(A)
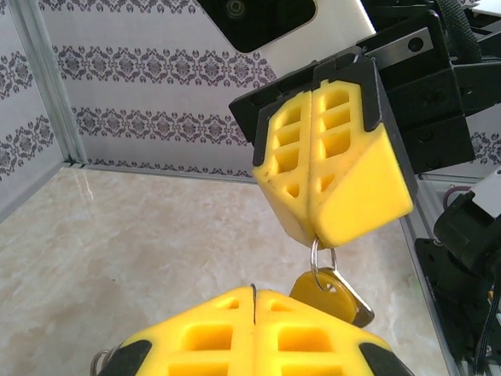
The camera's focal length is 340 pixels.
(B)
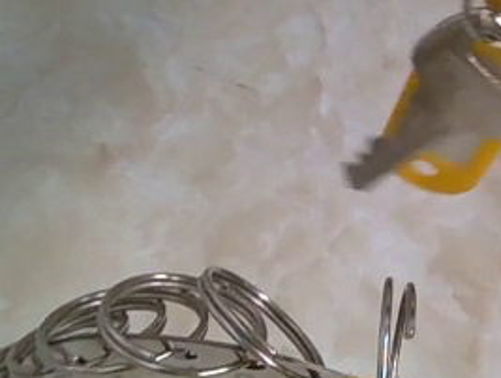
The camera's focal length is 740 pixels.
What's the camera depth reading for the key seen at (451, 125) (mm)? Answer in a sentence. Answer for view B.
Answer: The estimated depth of the key seen at (451, 125) from the camera is 130 mm.
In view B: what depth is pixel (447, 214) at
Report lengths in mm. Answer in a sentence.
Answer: The distance between the lens and pixel (447, 214) is 372 mm.
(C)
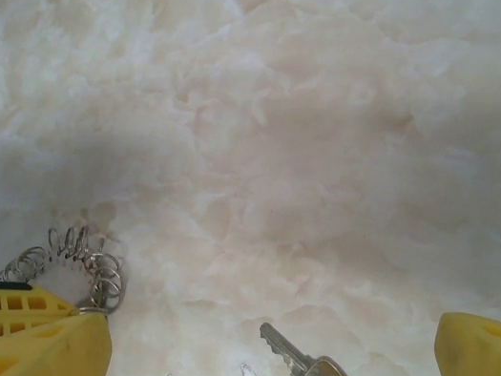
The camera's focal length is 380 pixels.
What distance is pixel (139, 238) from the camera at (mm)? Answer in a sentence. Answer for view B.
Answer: Pixel (139, 238) has a depth from the camera of 343 mm.
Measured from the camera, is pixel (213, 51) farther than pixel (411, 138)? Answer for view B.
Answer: Yes
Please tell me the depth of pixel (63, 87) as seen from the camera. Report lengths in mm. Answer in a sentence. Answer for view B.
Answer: The z-distance from the camera to pixel (63, 87) is 378 mm.
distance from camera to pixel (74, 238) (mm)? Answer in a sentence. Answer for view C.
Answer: From the lens, pixel (74, 238) is about 291 mm away.
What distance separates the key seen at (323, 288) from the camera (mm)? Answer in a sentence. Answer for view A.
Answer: The key seen at (323, 288) lies at roughly 108 mm from the camera.
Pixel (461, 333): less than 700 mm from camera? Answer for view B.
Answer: Yes
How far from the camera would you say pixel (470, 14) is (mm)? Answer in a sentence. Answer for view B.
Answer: From where the picture was taken, pixel (470, 14) is about 116 mm away.
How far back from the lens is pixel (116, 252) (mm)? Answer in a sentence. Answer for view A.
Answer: Pixel (116, 252) sits 538 mm from the camera.
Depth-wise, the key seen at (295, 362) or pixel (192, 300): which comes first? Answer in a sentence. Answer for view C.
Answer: Comparing the key seen at (295, 362) and pixel (192, 300), the smaller distance from the camera belongs to the key seen at (295, 362).
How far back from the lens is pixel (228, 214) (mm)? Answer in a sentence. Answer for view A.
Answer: Pixel (228, 214) sits 614 mm from the camera.
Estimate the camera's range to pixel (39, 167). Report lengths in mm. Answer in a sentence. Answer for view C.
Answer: Pixel (39, 167) lies at roughly 337 mm from the camera.
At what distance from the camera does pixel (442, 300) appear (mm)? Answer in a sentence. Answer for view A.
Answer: The distance from the camera to pixel (442, 300) is 452 mm.
